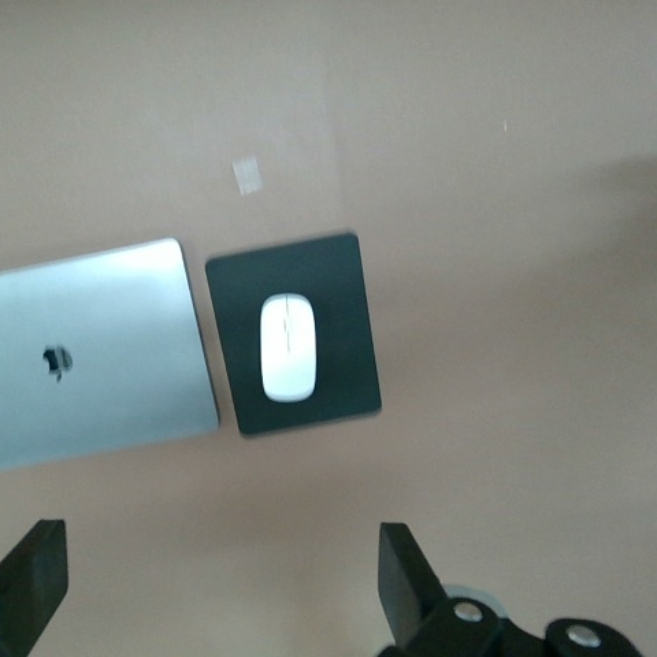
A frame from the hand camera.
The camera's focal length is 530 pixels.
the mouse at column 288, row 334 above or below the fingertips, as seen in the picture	above
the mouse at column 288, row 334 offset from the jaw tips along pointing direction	41 cm
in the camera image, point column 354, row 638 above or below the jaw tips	below
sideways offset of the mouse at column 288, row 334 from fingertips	right: 4 cm
